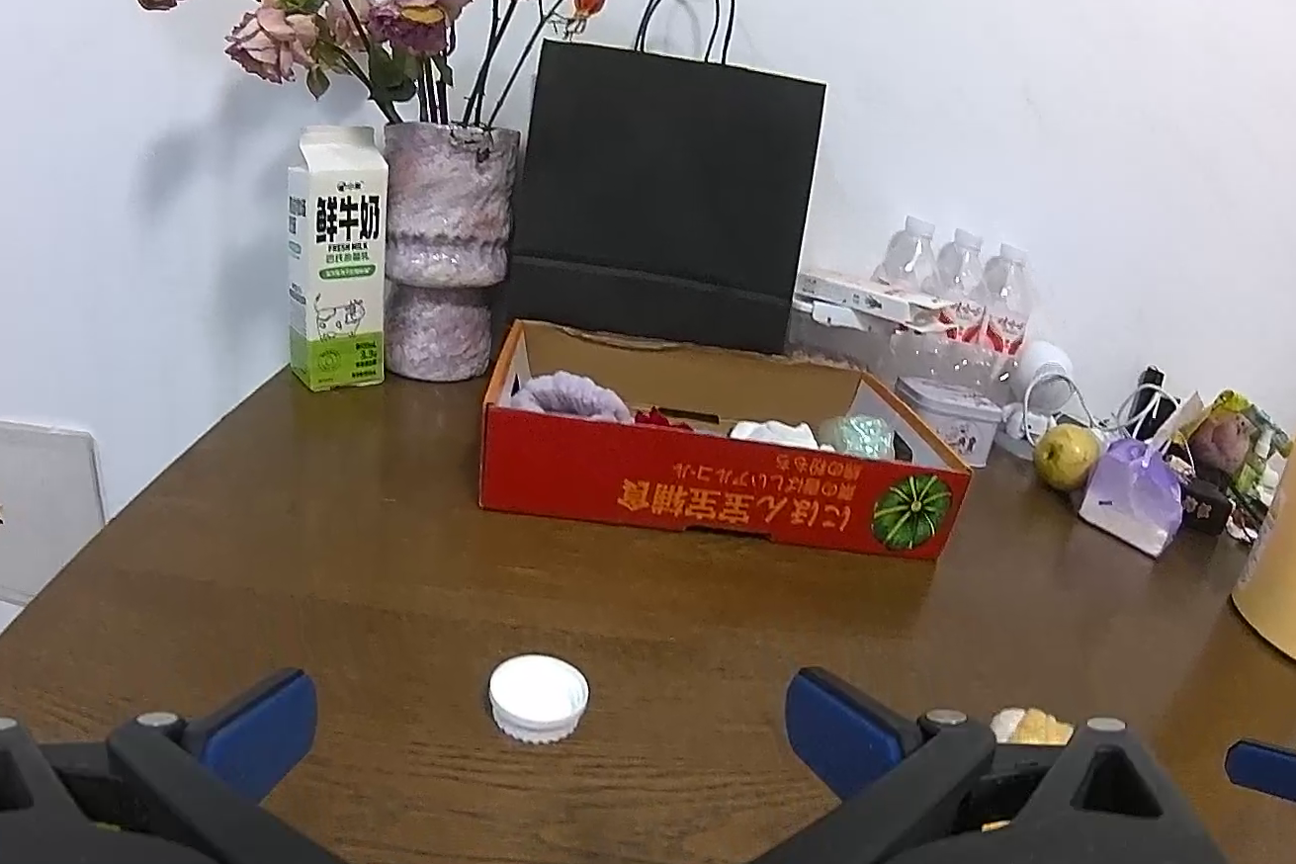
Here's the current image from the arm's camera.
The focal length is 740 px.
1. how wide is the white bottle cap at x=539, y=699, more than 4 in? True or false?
False.
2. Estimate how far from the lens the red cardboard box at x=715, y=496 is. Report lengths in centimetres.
Approximately 44.8 cm.
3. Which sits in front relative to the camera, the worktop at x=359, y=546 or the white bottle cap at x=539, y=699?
The white bottle cap.
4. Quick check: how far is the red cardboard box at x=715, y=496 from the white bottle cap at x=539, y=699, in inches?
Approximately 8.1 in.
